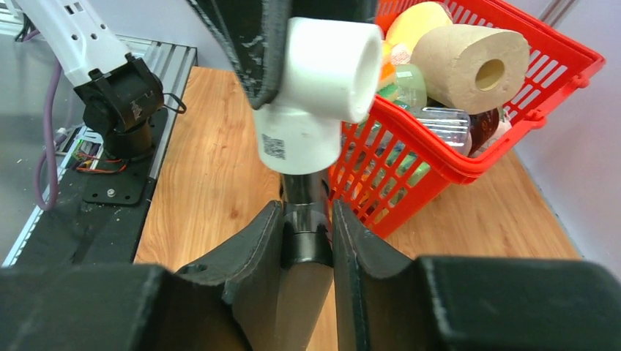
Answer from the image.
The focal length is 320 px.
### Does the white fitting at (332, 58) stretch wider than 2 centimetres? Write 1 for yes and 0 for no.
1

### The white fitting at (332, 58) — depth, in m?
It's 0.097 metres away.

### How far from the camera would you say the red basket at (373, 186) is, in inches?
Close to 14.9 inches.

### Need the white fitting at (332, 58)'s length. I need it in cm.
6.1 centimetres.

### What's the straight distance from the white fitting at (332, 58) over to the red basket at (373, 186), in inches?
Somewhere around 11.6 inches.

